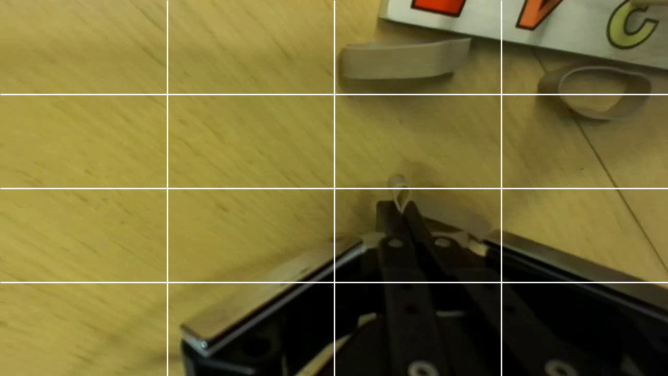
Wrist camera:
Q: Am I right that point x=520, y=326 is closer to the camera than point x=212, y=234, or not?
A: yes
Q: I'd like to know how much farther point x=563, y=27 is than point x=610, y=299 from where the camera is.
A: Along the viewing axis, point x=563, y=27 lies beyond point x=610, y=299 by 6.3 centimetres.
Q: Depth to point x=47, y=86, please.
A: From where the picture was taken, point x=47, y=86 is about 15.4 centimetres away.
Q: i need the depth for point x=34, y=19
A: The camera is separated from point x=34, y=19 by 14.3 centimetres.
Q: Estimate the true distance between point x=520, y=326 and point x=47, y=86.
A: Going straight from point x=520, y=326 to point x=47, y=86 covers 18.5 centimetres.
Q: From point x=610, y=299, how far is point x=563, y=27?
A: Going straight from point x=610, y=299 to point x=563, y=27 covers 12.0 centimetres.
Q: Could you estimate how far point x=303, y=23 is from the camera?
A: By my estimate, point x=303, y=23 is 15.7 centimetres from the camera.
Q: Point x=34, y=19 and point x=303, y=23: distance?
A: The Euclidean distance from point x=34, y=19 to point x=303, y=23 measures 10.0 centimetres.
